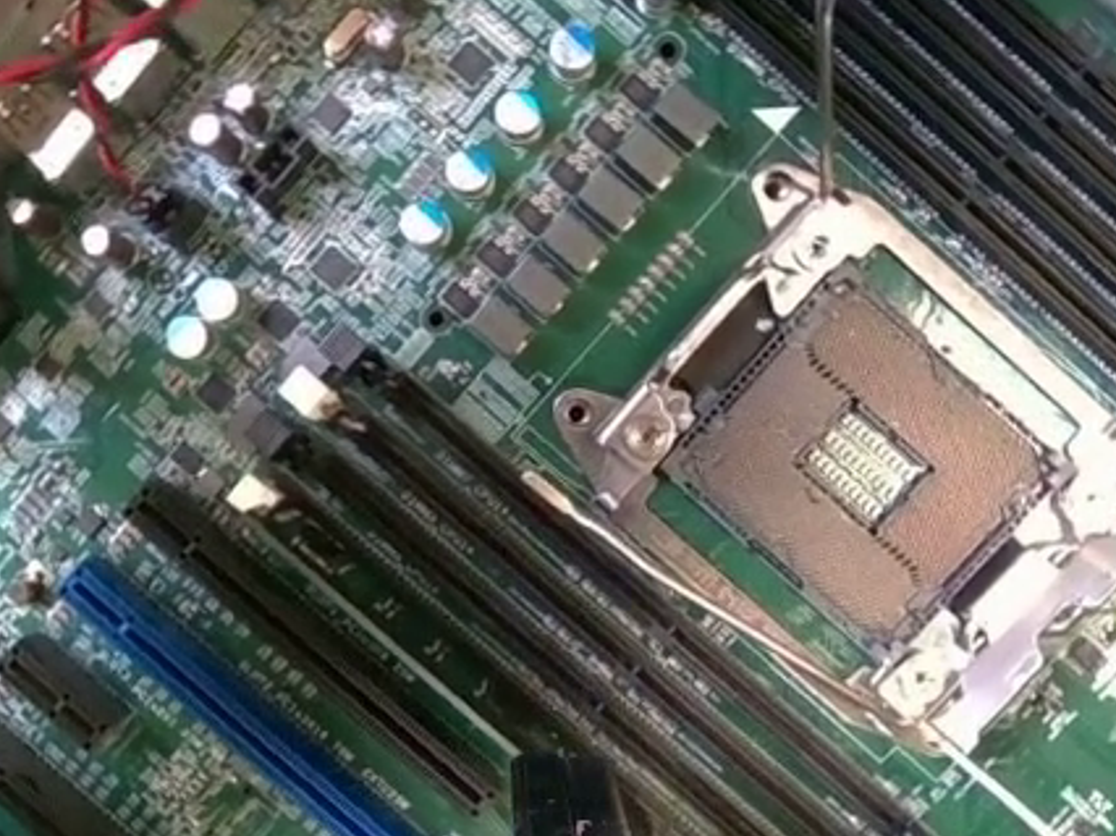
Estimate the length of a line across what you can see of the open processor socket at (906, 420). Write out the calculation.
Physical size ≈ 6.4 cm
Edges: (775, 565), (1007, 311)
Size in the image = √((1007 - 775)² + (565 - 311)²) = 344 px
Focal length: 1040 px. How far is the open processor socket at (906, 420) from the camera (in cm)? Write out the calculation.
Depth = focal length × physical size / size in the image = 1040 × 6.4 / 344 = 19.3 cm
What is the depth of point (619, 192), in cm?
18.8
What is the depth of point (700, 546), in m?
0.20
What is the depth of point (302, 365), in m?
0.20
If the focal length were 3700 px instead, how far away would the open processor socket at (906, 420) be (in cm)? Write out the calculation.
Depth = focal length × physical size / size in the image = 3700 × 6.4 / 344 = 68.8 cm
